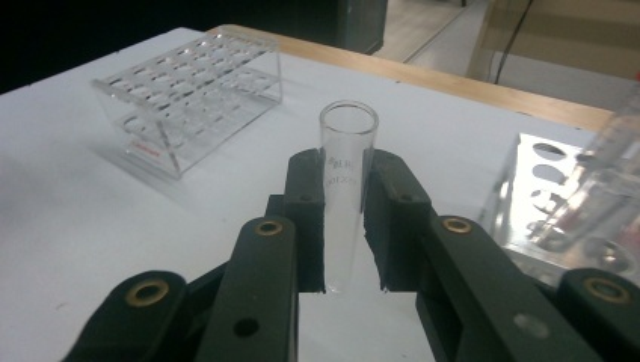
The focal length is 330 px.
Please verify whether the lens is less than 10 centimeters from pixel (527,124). no
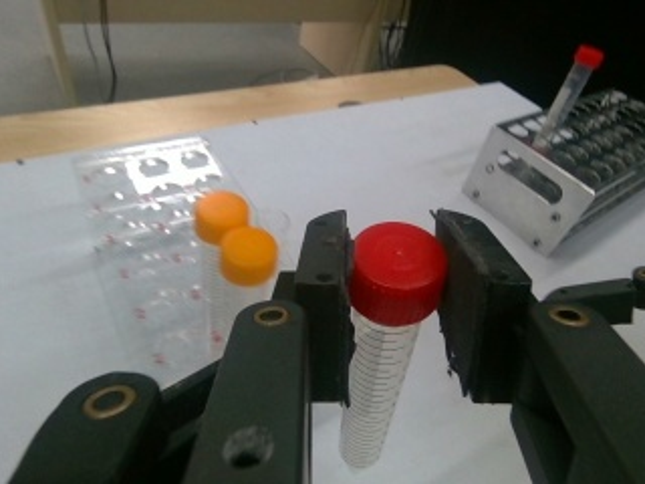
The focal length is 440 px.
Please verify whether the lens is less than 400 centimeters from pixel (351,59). yes
